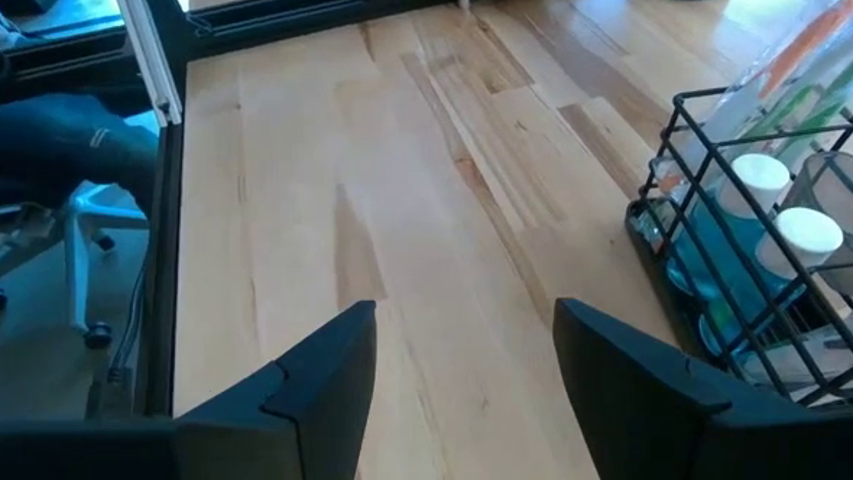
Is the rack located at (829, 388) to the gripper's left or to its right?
right
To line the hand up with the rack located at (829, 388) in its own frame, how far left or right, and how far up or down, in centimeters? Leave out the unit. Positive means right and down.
(13, 6)
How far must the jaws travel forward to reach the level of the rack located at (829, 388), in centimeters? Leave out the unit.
4
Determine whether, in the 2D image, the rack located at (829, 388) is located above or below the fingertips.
below
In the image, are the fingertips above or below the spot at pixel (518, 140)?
below
